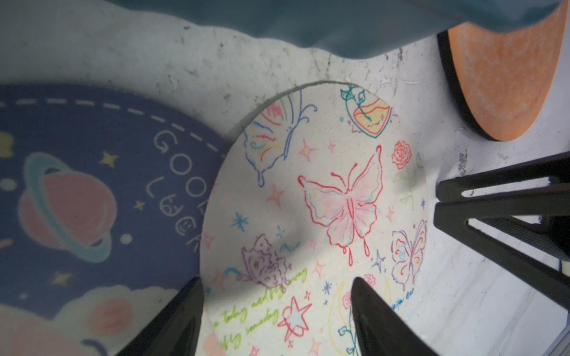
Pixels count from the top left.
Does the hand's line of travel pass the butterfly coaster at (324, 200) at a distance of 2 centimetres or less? no
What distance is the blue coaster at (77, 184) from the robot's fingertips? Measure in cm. I estimate 9.3 centimetres.
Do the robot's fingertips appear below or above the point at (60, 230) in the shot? The robot's fingertips appear below the point at (60, 230) in the shot.
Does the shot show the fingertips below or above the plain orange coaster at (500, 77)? In the shot, the fingertips are below the plain orange coaster at (500, 77).
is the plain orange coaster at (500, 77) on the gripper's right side yes
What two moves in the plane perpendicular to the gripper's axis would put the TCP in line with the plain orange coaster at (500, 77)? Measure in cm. The gripper should go 19.3 centimetres right and 8.1 centimetres up.
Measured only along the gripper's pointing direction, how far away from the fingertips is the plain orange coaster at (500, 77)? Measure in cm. Roughly 13.1 centimetres ahead of the tips.
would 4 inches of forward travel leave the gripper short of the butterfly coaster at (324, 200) no
